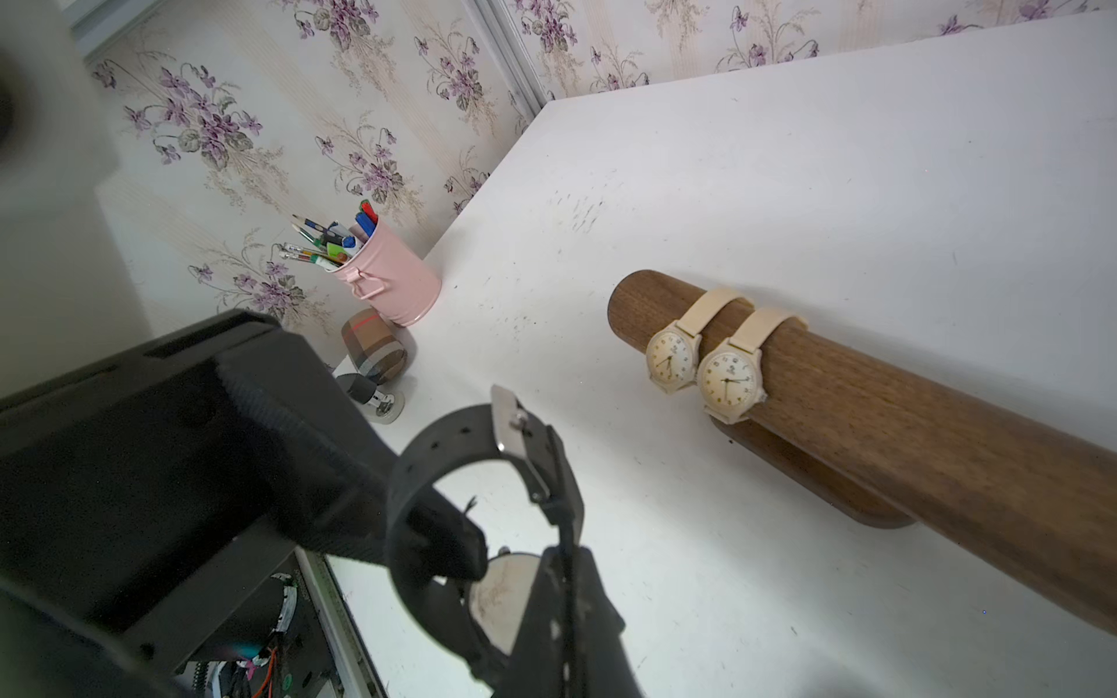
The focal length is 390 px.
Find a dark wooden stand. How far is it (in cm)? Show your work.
Location: (1010, 485)
Endpoints: (924, 522), (980, 400)
Size in pixels = sqrt((980 - 924)^2 + (522 - 400)^2) = 134 px
True size: about 4.9 cm
Distance = focal length * true size / size in pixels = 390 * 4.9 / 134 = 14.3 cm
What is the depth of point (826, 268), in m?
0.303
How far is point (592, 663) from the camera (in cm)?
6.2
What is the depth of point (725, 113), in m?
0.463
